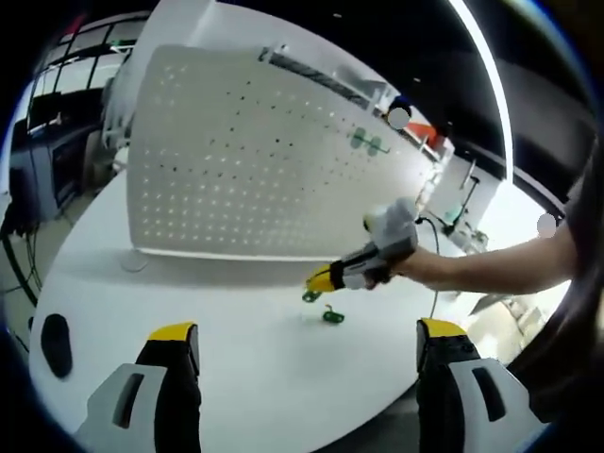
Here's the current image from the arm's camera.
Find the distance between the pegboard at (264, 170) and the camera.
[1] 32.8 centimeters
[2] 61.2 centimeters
1
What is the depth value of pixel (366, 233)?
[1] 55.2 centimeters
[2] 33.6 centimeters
1
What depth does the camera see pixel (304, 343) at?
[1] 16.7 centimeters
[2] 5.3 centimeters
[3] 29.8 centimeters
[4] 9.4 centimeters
3
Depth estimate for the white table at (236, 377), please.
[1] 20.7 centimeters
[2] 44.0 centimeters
1
